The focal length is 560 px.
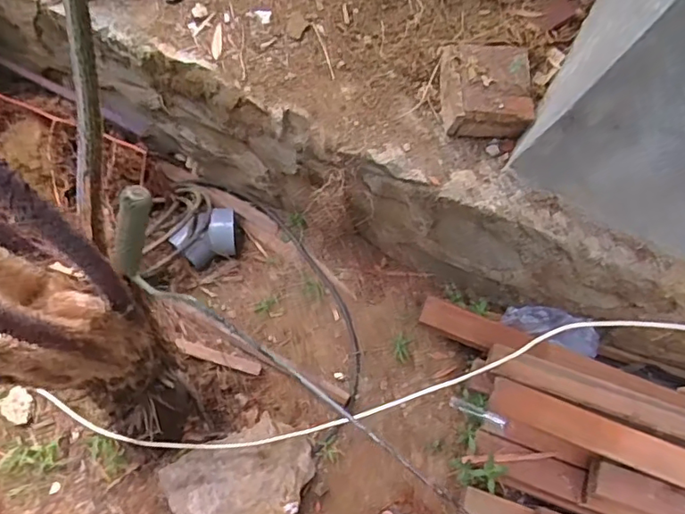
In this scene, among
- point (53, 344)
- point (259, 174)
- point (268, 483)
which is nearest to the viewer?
point (53, 344)

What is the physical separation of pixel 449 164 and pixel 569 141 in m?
0.226

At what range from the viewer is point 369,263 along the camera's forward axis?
4.776 ft

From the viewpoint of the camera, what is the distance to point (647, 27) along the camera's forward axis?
0.777m

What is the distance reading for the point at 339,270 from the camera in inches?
56.34

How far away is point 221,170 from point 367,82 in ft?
1.624

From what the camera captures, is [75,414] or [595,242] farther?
[75,414]

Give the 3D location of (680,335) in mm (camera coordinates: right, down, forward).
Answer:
(699, 165, 1157)

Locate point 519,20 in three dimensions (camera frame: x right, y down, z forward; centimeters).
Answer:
(37.4, -49.7, 120.7)

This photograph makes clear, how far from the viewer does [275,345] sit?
1.377 m

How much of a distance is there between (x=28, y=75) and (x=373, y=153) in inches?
40.58

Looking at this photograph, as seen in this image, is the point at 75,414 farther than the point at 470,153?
Yes

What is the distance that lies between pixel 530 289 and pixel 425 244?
0.263m

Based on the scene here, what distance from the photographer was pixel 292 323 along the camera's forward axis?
1389 mm

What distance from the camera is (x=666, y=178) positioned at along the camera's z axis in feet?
3.132

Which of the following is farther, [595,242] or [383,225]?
[383,225]

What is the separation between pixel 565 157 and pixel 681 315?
1.385ft

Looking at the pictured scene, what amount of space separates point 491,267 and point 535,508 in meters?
0.534

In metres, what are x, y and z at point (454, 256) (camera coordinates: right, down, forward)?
(0.257, 0.001, 1.289)

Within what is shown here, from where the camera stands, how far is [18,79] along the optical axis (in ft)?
5.148

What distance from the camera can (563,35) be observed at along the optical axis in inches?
46.31

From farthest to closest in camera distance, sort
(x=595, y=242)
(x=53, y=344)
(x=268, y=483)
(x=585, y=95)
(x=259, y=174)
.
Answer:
(x=259, y=174), (x=268, y=483), (x=595, y=242), (x=585, y=95), (x=53, y=344)

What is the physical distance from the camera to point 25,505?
4.083 ft
